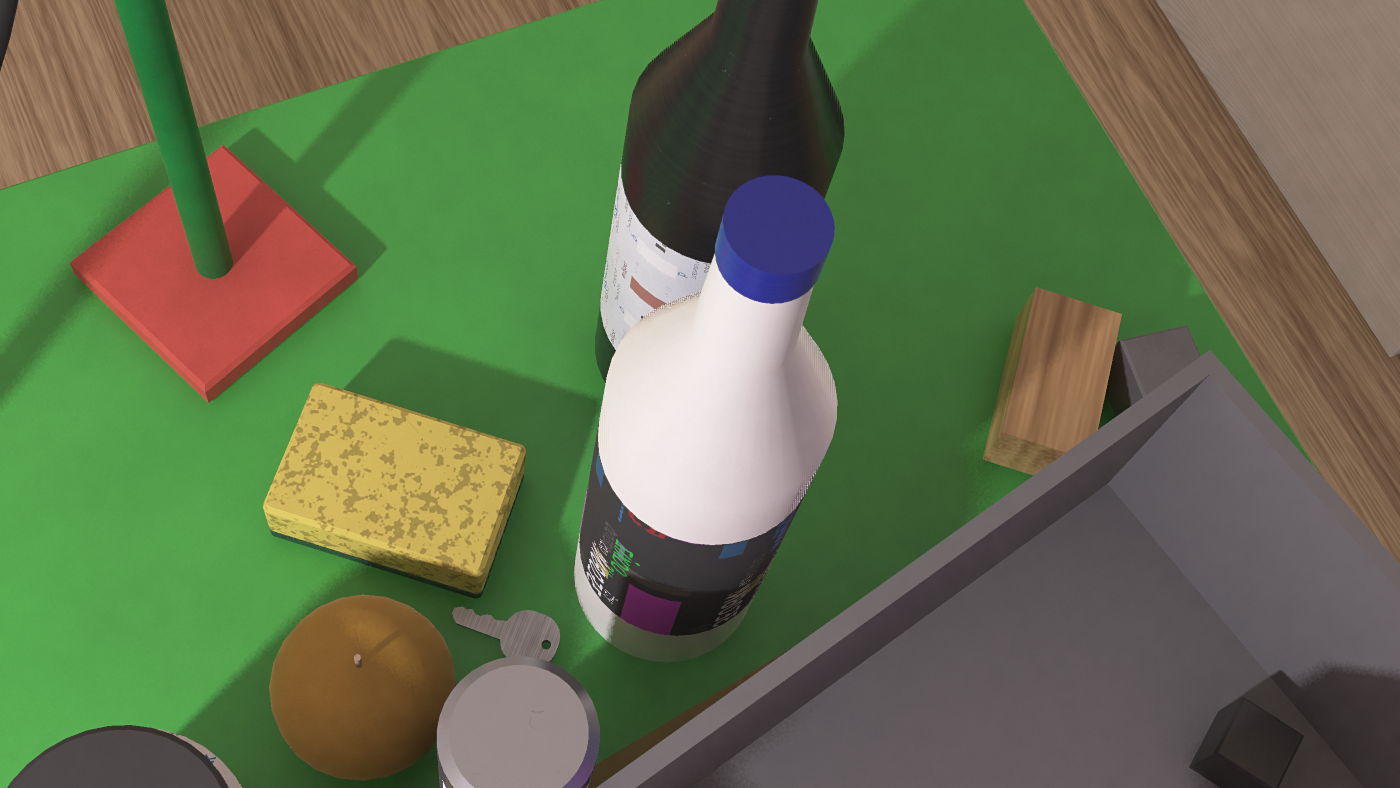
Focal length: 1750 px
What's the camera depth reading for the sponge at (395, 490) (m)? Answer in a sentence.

The camera is separated from the sponge at (395, 490) by 0.703 m.

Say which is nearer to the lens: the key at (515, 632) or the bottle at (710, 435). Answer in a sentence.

Of the two, the key at (515, 632) and the bottle at (710, 435), the one nearest the camera is the bottle.

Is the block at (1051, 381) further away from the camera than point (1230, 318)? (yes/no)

No

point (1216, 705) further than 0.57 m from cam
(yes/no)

Yes

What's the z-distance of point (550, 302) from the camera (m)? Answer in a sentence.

The estimated depth of point (550, 302) from the camera is 0.781 m.

